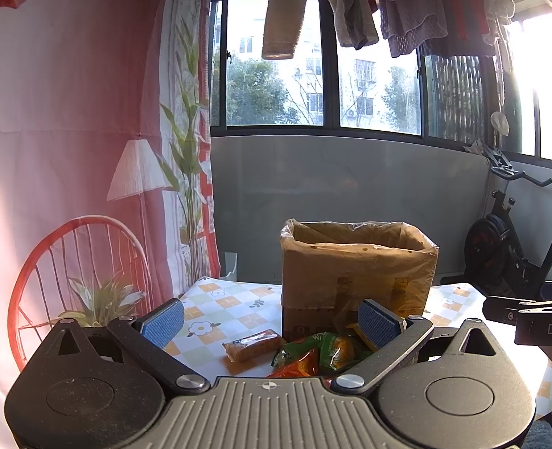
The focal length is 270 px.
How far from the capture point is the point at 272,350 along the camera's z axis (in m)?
0.508

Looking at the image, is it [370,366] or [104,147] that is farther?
[104,147]

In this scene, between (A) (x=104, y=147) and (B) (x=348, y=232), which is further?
(B) (x=348, y=232)

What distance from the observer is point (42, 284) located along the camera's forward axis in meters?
0.269

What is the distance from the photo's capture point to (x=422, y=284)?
1.523 ft

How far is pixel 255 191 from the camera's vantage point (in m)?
1.701

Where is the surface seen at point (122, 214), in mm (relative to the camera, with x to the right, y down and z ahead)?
(-306, -24, 483)

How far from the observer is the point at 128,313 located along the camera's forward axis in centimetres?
49.3

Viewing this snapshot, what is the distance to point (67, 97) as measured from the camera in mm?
294

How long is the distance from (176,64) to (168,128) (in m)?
0.207

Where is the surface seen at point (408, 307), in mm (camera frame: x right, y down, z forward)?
(266, 163, 479)

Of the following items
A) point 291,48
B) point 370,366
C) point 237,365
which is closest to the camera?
point 370,366

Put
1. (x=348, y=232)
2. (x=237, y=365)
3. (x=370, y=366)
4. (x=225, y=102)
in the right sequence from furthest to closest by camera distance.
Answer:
(x=225, y=102)
(x=348, y=232)
(x=237, y=365)
(x=370, y=366)

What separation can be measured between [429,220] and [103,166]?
78.36 inches

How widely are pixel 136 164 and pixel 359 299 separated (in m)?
0.532

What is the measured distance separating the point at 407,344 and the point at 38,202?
0.421 meters

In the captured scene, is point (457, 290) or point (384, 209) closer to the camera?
point (457, 290)

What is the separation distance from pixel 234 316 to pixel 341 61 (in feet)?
5.884

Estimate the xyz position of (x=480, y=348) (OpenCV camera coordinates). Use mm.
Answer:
(75, 43, 70)

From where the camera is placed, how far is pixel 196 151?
0.862m

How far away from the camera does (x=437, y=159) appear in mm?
1674

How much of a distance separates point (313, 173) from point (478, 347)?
166.1 cm

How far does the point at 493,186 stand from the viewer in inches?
64.25
